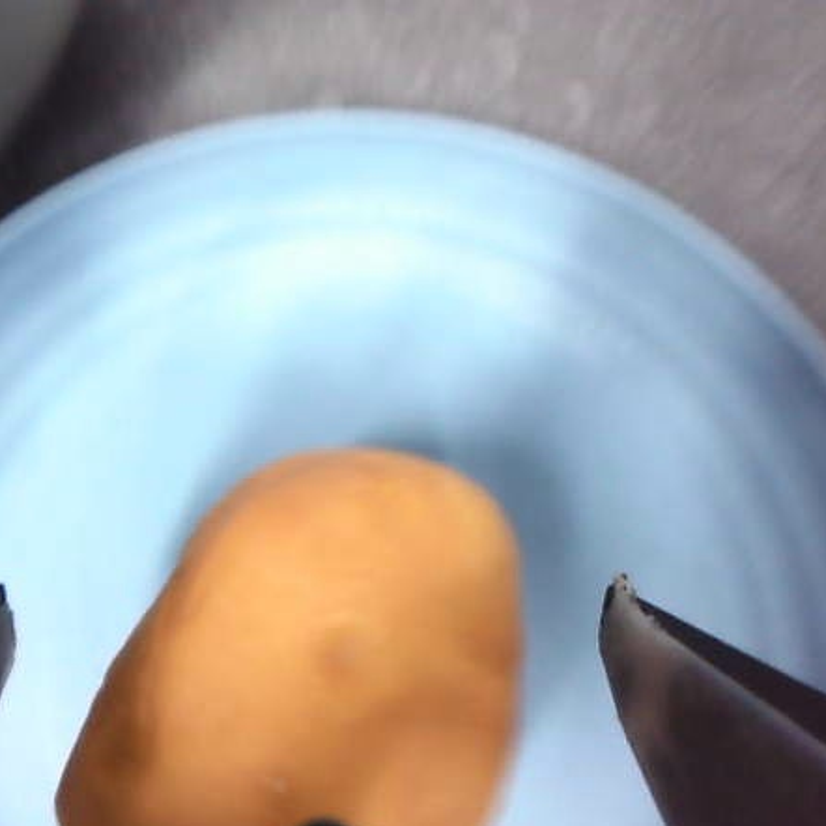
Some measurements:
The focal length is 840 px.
Q1. How does the plate at column 243, row 294 compare with the orange-brown potato at column 318, row 668 in distance from the camera? Select farther or closer.
(A) closer
(B) farther
A1. (B)

Q2. Which vertical image direction gets the gripper lined up with the plate at column 243, row 294?
(A) up
(B) down
A2. (A)

Q3. In the image, to move the orange-brown potato at column 318, row 668 to the plate at column 243, row 294, is the direction down or up?
(A) up
(B) down
A3. (A)

Q4. Gripper needs to line up with the plate at column 243, row 294. Right or left?
(A) left
(B) right
A4. (A)

